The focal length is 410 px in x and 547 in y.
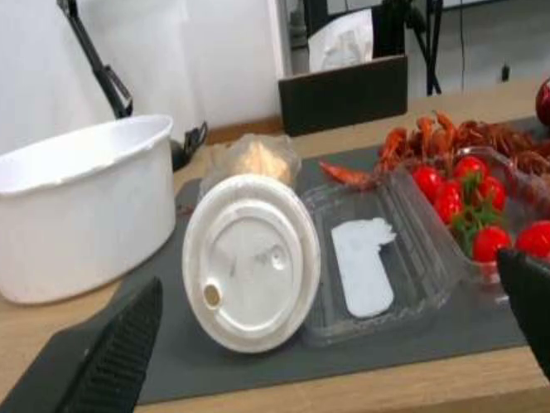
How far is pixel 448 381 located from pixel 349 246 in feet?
0.472

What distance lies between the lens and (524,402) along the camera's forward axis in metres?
0.210

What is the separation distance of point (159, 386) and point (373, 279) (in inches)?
6.49

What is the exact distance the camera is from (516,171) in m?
0.359

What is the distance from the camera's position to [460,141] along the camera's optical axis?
1.553 ft

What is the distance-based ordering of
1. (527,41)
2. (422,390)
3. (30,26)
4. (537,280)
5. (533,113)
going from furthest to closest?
(527,41)
(30,26)
(533,113)
(422,390)
(537,280)

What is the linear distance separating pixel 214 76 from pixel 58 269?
0.495 m

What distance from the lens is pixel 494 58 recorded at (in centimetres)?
263.2

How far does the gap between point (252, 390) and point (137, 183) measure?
8.50 inches

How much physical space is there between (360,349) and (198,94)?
2.158ft

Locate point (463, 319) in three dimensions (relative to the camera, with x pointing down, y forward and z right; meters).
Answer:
(0.056, 0.259, 0.125)

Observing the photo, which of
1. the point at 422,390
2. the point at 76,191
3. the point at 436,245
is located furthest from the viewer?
the point at 76,191

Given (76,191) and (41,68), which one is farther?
(41,68)

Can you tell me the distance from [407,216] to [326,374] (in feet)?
0.491

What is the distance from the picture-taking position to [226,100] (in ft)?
2.691

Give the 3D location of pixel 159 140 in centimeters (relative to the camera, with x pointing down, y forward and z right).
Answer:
(-4.8, 40.8, -11.3)

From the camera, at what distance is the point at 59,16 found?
83.2cm

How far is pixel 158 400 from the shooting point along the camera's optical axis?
25.9 cm

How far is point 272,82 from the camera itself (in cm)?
80.9

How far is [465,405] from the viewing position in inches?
8.41

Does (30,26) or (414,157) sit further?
(30,26)

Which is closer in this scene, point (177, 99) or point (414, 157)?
point (414, 157)

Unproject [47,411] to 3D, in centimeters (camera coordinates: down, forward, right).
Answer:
(2.8, 7.3, -4.1)
